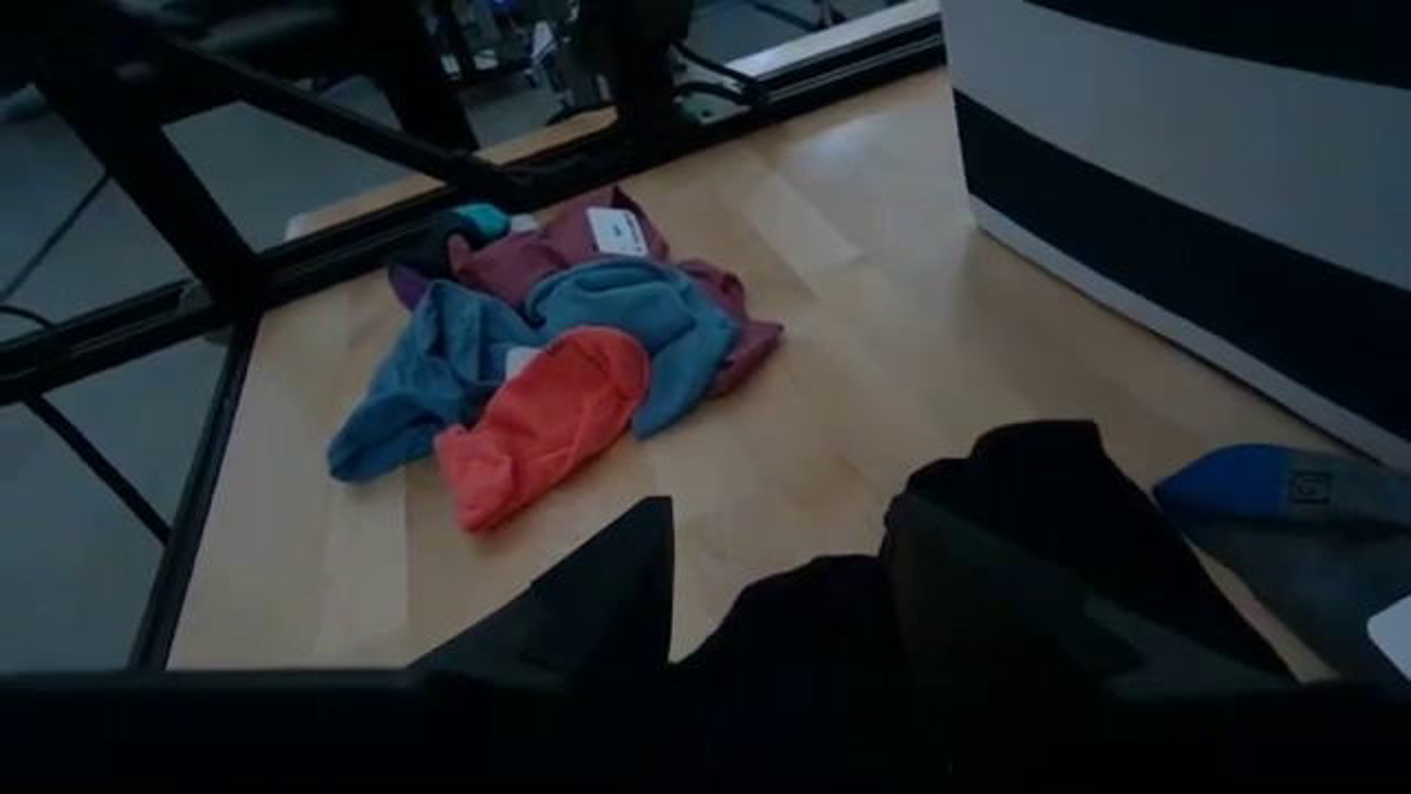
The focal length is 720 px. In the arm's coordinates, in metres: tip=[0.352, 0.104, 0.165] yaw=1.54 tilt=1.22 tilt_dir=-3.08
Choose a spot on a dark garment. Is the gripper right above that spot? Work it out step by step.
Dark garment: at (1041, 488)
Where the gripper would land: below the picture
Offset right in the picture ≈ 0.083 m
Offset up in the picture ≈ 0.114 m
Picture right, in the arm's axes = (cos(yaw), sin(yaw)) = (cos(1.54), sin(1.54)) = (0.031, 1.000)
Picture up, in the arm's axes = (-sin(yaw), cos(yaw)) = (-1.000, 0.031)
Move = offset right × picture right + offset up × picture up = 0.083 × (0.031, 1.000) + 0.114 × (-1.000, 0.031) = (-0.111, 0.087) m
Goal = tip + move = (0.352, 0.104) + (-0.111, 0.087) = (0.241, 0.191) m
Length of the move = √((-0.111)² + 0.087²) = 0.141 m
Lined up (within 0.02 m)? 0.141 ≥ 0.02, so no
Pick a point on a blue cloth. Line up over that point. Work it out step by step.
Blue cloth: at (633, 296)
Where the gripper would land: below the picture
Offset right in the picture ≈ -0.087 m
Offset up in the picture ≈ 0.269 m
Picture right, in the arm's axes = (cos(yaw), sin(yaw)) = (cos(1.54), sin(1.54)) = (0.031, 1.000)
Picture up, in the arm's axes = (-sin(yaw), cos(yaw)) = (-1.000, 0.031)
Move = offset right × picture right + offset up × picture up = -0.087 × (0.031, 1.000) + 0.269 × (-1.000, 0.031) = (-0.272, -0.079) m
Goal = tip + move = (0.352, 0.104) + (-0.272, -0.079) = (0.080, 0.025) m
Length of the move = √((-0.272)² + (-0.079)²) = 0.283 m
Lined up before the move (within 0.02 m)? 0.283 ≥ 0.02, so no
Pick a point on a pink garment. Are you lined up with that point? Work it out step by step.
Pink garment: at (501, 267)
Where the gripper would land: below the picture
Offset right in the picture ≈ -0.178 m
Offset up in the picture ≈ 0.326 m
Picture right, in the arm's axes = (cos(yaw), sin(yaw)) = (cos(1.54), sin(1.54)) = (0.031, 1.000)
Picture up, in the arm's axes = (-sin(yaw), cos(yaw)) = (-1.000, 0.031)
Move = offset right × picture right + offset up × picture up = -0.178 × (0.031, 1.000) + 0.326 × (-1.000, 0.031) = (-0.332, -0.168) m
Goal = tip + move = (0.352, 0.104) + (-0.332, -0.168) = (0.020, -0.064) m
Length of the move = √((-0.332)² + (-0.168)²) = 0.372 m
Lined up (within 0.02 m)? 0.372 ≥ 0.02, so no
